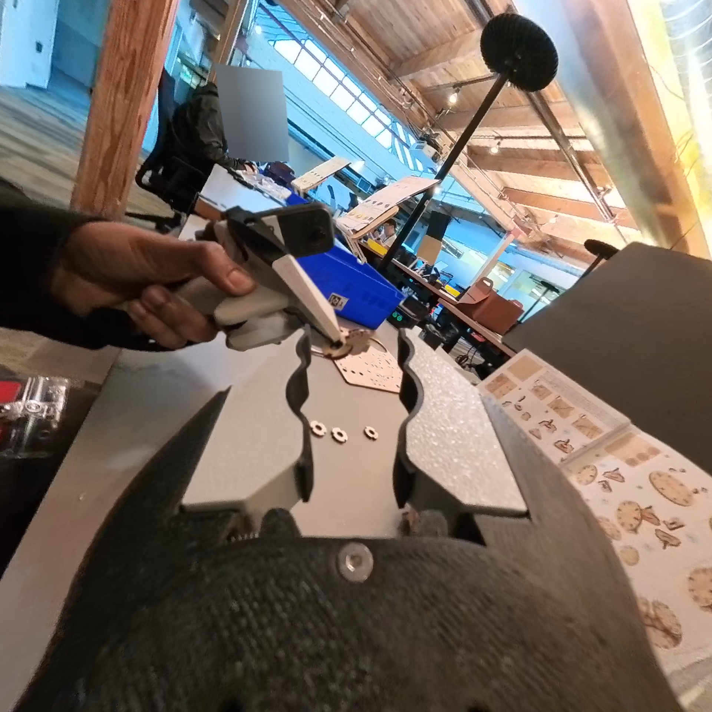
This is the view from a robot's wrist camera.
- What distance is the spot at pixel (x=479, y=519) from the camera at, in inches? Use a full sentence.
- The spot at pixel (x=479, y=519) appears at a camera distance of 2.4 inches.
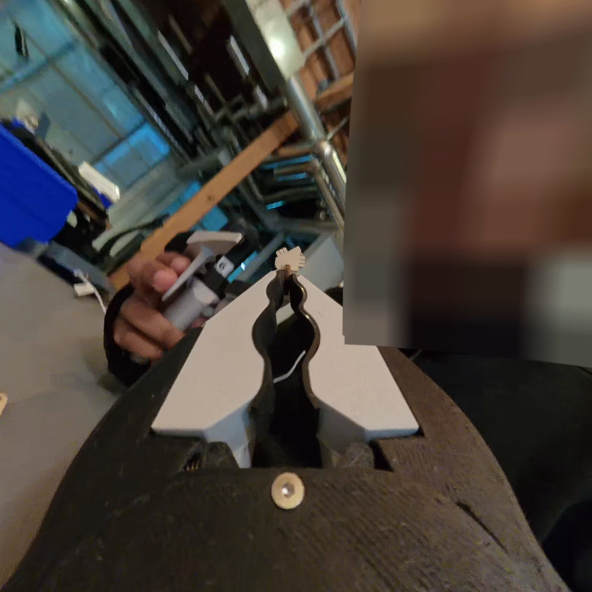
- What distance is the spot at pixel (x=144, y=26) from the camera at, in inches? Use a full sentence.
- The spot at pixel (x=144, y=26) appears at a camera distance of 142.0 inches.
